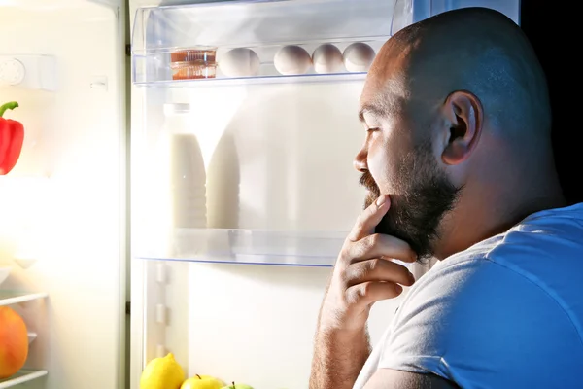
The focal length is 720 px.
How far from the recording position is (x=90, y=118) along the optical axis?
1631 mm

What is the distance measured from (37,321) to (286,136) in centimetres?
74

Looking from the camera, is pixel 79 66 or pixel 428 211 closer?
pixel 428 211

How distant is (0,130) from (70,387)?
0.61 meters

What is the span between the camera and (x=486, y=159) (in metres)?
0.71

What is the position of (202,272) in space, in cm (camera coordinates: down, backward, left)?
(17, -157, 19)

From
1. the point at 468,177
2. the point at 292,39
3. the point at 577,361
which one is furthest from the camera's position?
the point at 292,39

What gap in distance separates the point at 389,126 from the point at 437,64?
83mm

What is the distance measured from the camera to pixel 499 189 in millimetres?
717

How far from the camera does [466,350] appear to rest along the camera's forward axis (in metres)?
0.53

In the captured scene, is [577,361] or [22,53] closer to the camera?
[577,361]

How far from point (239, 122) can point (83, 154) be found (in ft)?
1.27

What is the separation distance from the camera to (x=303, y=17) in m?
1.47

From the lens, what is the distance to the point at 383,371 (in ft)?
1.91

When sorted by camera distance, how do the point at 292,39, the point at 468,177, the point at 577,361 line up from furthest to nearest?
the point at 292,39 → the point at 468,177 → the point at 577,361

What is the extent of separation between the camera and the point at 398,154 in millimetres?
763

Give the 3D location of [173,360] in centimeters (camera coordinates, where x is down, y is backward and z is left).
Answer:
(36, -154, 25)

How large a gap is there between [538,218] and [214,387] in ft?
3.30

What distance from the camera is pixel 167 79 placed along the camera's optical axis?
1510mm

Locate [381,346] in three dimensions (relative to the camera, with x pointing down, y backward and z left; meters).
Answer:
(0.16, -0.74, -0.09)

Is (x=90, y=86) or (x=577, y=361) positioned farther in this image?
(x=90, y=86)

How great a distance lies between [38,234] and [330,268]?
2.31 feet

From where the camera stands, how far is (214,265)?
1.56m
